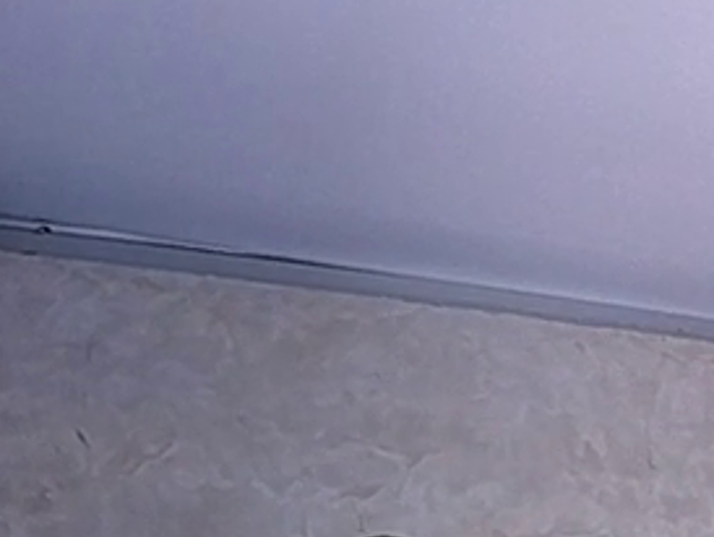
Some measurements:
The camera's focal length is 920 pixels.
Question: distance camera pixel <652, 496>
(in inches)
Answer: 18 in

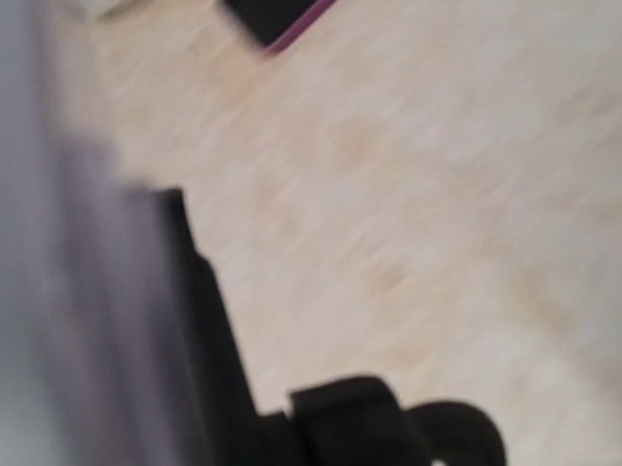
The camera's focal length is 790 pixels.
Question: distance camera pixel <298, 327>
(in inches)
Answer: 14 in

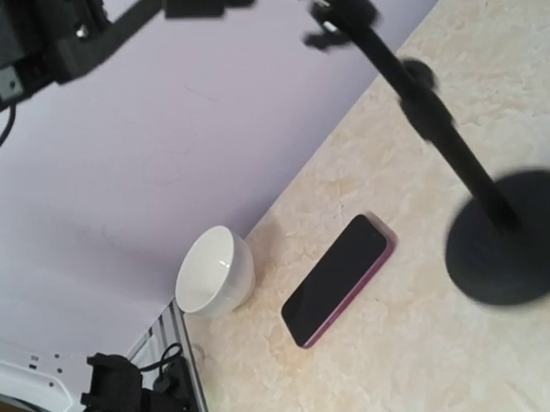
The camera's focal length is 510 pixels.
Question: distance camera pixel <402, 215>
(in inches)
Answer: 20 in

